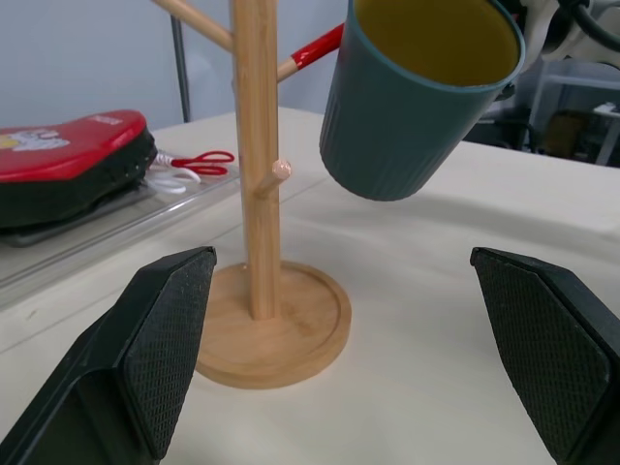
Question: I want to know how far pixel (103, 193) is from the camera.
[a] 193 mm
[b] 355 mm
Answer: b

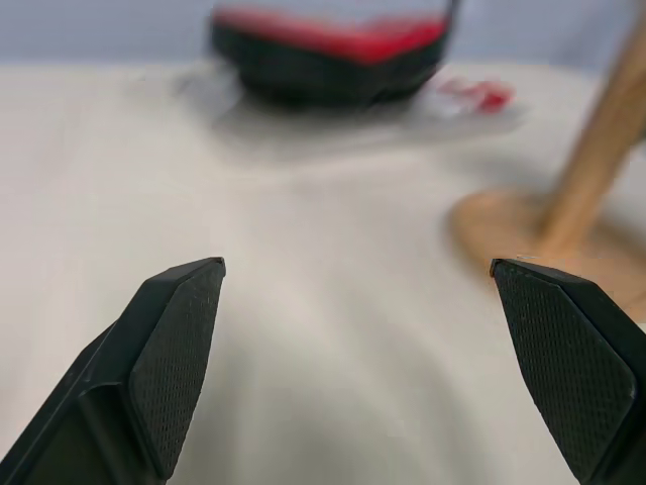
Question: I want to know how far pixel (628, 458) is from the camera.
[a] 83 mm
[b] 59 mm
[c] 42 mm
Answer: b

